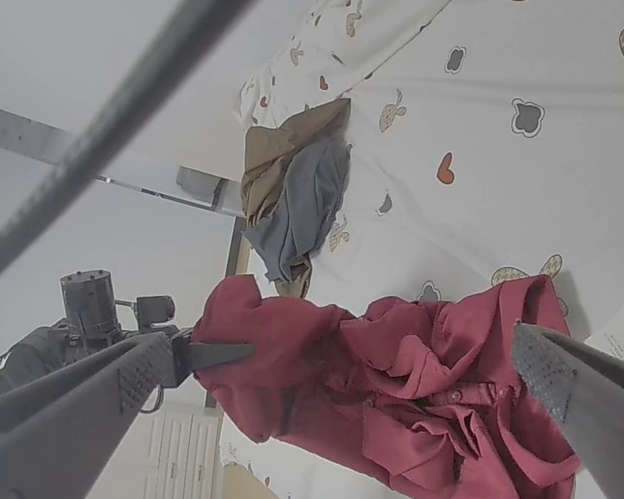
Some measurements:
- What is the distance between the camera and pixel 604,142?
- roughly 26.7 centimetres
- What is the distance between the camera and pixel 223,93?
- roughly 169.5 centimetres
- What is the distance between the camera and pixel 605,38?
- roughly 26.0 centimetres
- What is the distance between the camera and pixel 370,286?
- roughly 61.2 centimetres
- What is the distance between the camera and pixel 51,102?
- roughly 188.9 centimetres
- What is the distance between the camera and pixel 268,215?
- roughly 85.1 centimetres
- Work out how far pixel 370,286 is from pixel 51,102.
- roughly 221.7 centimetres
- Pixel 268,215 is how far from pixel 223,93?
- roughly 111.1 centimetres
